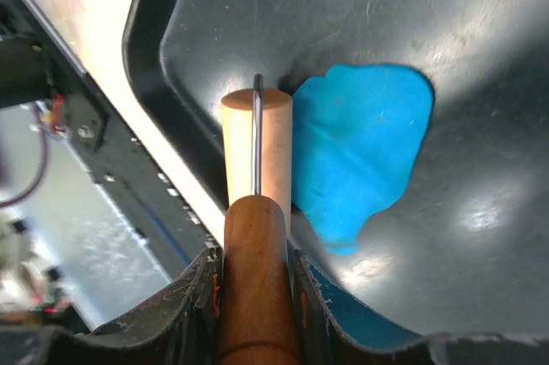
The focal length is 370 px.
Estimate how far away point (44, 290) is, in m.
0.777
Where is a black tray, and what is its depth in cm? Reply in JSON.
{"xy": [493, 252], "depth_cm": 18.6}
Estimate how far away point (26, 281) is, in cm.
86.6
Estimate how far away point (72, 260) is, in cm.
63.8
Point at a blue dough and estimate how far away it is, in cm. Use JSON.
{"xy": [364, 105], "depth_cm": 19.3}
